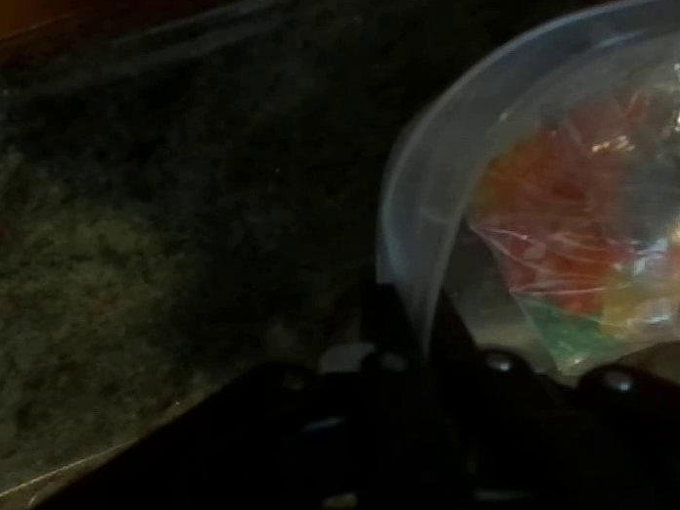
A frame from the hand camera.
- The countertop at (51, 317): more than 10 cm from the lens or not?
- Yep
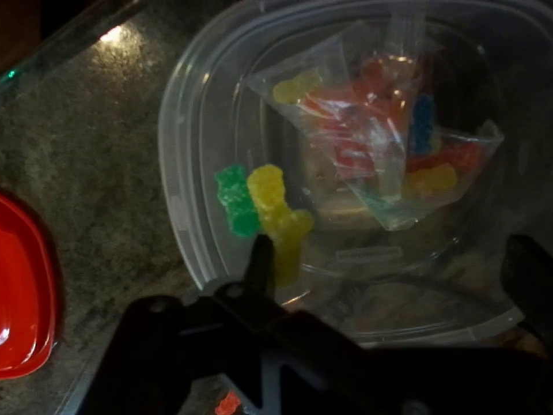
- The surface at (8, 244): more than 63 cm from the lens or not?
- Nope
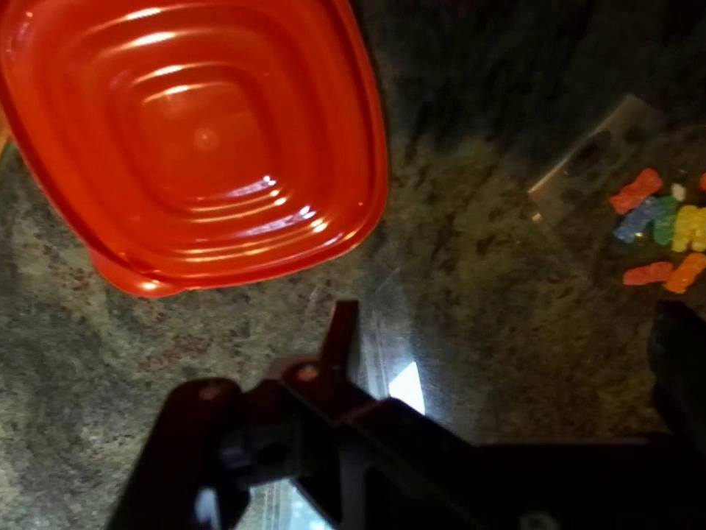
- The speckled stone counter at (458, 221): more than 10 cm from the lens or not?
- Yep
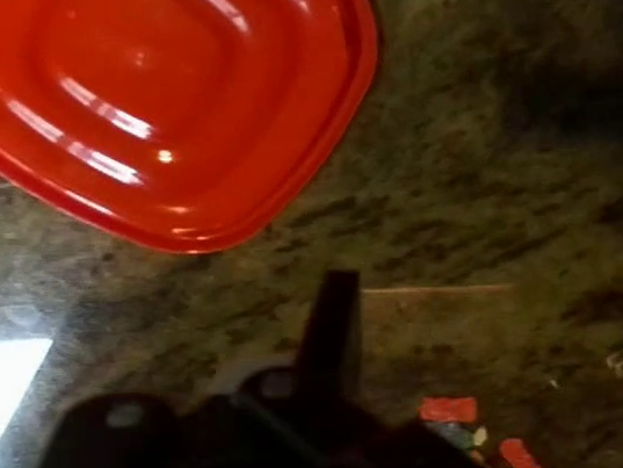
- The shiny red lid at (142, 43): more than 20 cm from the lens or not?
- Yep
